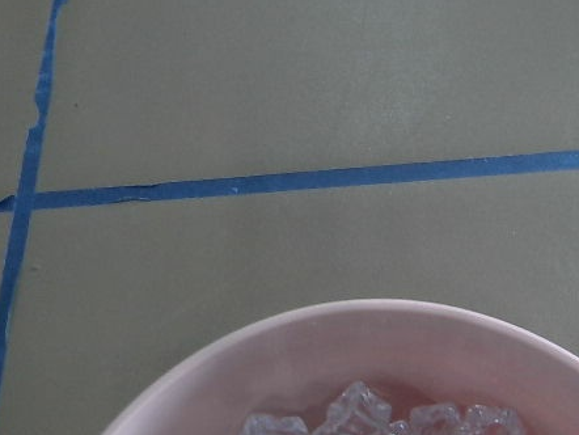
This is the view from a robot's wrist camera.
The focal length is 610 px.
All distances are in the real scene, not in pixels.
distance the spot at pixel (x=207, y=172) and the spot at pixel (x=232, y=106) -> 41 mm
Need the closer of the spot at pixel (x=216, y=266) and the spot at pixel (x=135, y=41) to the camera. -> The spot at pixel (x=216, y=266)
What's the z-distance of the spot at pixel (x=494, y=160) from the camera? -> 301 mm
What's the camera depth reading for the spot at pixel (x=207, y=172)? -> 323 mm
